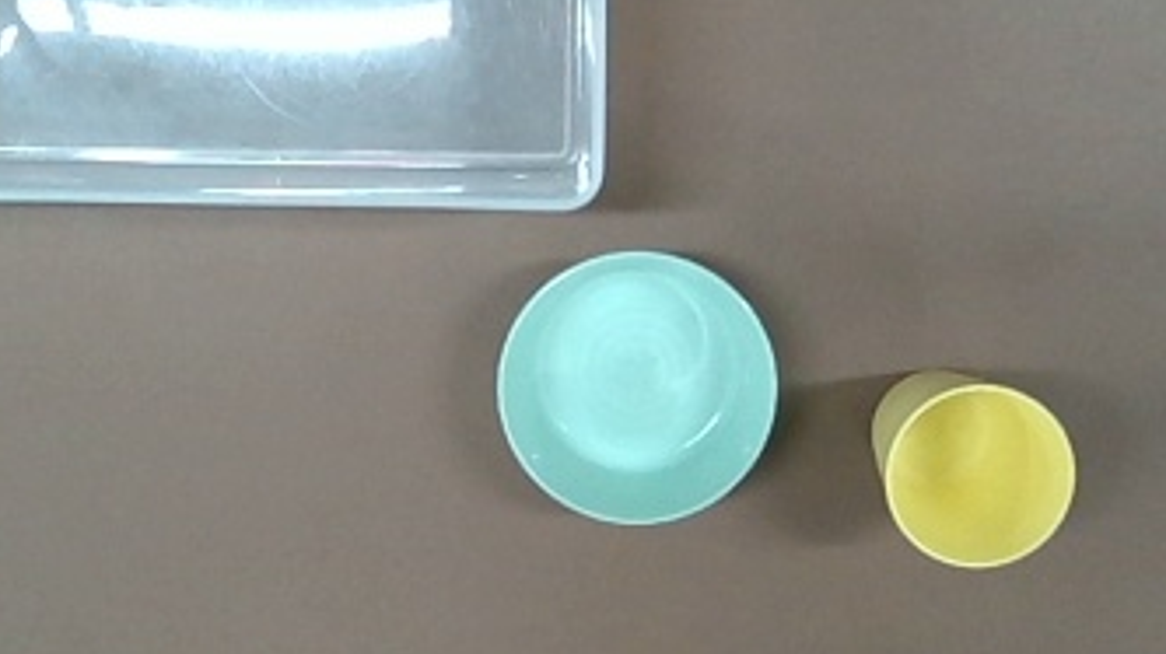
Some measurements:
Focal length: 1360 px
Determine the physical width of the yellow cup at column 975, row 459.
Answer: Something like 78 millimeters.
Report the depth value at the yellow cup at column 975, row 459.
Answer: 573 millimeters from the camera.
